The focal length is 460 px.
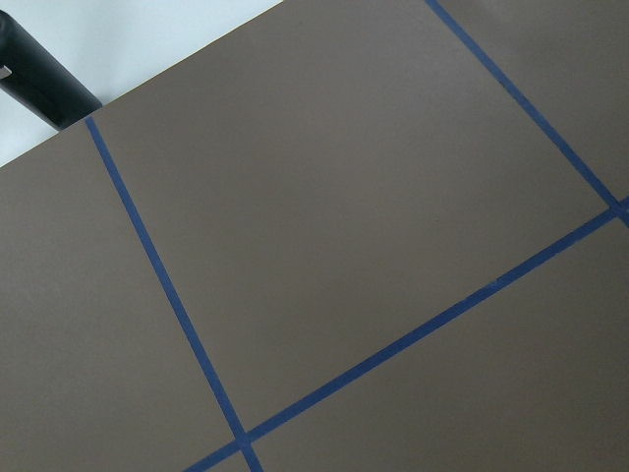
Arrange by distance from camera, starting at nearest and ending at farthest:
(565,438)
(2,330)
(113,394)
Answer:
(565,438) < (113,394) < (2,330)

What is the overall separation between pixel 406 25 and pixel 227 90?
21.1 cm

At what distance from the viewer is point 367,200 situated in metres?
0.452

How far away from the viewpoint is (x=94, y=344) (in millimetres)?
447

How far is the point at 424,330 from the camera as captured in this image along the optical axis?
40.9 cm

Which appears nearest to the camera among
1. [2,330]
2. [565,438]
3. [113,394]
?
[565,438]

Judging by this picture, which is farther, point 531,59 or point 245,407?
point 531,59

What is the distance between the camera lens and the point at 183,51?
66.0cm

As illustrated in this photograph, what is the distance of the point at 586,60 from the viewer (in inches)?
18.21

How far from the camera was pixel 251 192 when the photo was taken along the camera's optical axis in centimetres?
47.1

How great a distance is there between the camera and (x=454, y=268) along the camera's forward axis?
421mm

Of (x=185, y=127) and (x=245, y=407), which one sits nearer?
(x=245, y=407)

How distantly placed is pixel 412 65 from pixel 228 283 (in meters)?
0.299

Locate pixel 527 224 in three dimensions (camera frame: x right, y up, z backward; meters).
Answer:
(0.196, 0.013, -0.422)

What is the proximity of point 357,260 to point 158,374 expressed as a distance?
216mm

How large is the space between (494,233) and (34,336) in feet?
1.513

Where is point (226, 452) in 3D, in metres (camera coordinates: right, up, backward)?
(-0.078, -0.189, -0.403)

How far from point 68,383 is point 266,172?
0.283 meters

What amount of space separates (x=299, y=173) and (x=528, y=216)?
0.734 ft

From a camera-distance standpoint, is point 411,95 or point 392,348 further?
point 411,95

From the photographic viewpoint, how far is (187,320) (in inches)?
17.41

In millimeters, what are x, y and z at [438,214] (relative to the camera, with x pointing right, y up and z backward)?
(119, 23, -438)

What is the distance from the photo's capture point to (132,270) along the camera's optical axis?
464 mm
